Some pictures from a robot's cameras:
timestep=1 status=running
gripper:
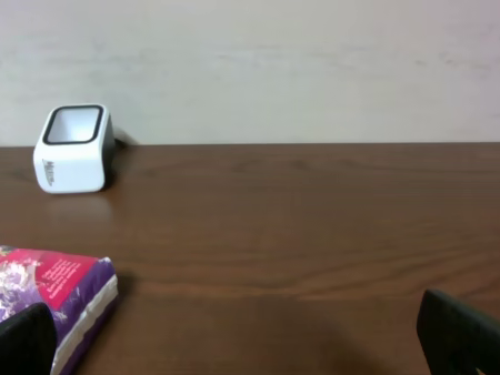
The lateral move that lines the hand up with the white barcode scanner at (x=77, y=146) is 19.5 centimeters to the left.
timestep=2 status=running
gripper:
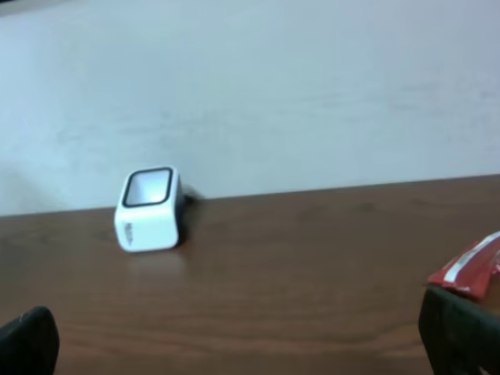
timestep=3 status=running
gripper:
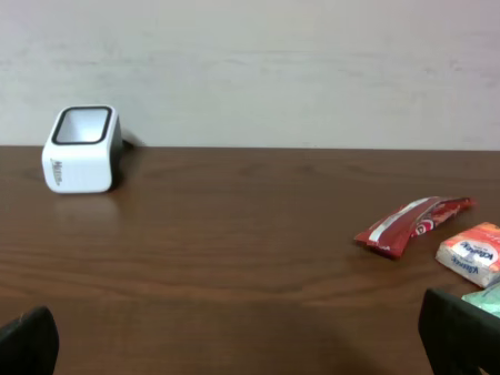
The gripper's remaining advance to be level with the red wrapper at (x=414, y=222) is 26.4 centimeters.
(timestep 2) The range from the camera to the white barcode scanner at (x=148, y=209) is 50.0 centimeters.
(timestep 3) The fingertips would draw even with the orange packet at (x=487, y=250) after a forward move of 21.3 centimeters.
